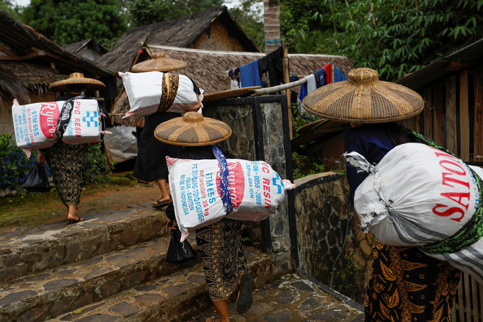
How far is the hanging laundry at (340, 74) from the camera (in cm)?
847.7
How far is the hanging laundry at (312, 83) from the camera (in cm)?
769.1
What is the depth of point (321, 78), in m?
7.918
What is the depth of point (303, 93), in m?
8.164
